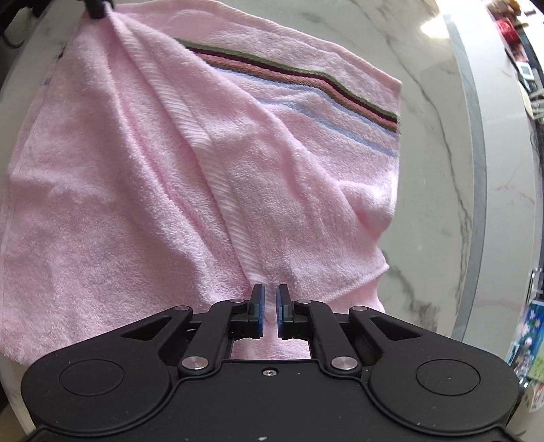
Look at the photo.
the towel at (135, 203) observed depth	0.133m
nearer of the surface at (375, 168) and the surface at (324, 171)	the surface at (324, 171)
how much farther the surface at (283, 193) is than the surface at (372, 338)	0.087m
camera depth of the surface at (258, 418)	0.041m
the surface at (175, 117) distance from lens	0.137m
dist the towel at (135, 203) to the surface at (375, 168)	0.178m
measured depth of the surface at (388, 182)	0.194m
